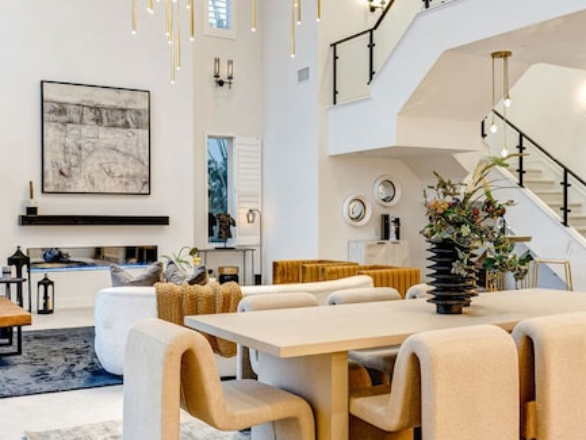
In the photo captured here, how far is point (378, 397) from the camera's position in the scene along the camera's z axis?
284cm

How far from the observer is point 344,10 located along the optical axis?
10.4 meters

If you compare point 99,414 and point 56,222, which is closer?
point 99,414

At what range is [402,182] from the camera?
11094 millimetres

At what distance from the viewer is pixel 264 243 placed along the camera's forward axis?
11.4 metres

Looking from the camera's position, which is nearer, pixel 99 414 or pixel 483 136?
pixel 99 414

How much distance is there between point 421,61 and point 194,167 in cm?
456

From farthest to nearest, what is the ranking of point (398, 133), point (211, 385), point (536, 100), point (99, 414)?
1. point (536, 100)
2. point (398, 133)
3. point (99, 414)
4. point (211, 385)

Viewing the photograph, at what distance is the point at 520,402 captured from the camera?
3.00m

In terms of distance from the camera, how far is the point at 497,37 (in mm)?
6759

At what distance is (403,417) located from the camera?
8.52 ft

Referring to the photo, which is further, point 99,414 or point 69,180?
point 69,180

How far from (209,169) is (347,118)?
2.96 m

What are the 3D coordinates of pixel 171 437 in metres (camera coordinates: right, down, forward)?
(-0.47, 0.84, 2.55)

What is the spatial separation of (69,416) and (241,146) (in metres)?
7.49

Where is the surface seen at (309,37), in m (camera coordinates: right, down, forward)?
(0.25, -2.83, 10.27)

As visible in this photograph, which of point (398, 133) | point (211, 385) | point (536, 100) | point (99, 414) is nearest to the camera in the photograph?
point (211, 385)

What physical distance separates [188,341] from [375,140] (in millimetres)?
6940

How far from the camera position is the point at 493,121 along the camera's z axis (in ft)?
33.7

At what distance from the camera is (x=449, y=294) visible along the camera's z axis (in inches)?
137

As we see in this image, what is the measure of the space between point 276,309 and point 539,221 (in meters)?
6.56

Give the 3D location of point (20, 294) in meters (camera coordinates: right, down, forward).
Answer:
(-3.37, 0.92, 8.17)

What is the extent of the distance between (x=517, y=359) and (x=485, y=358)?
21 cm
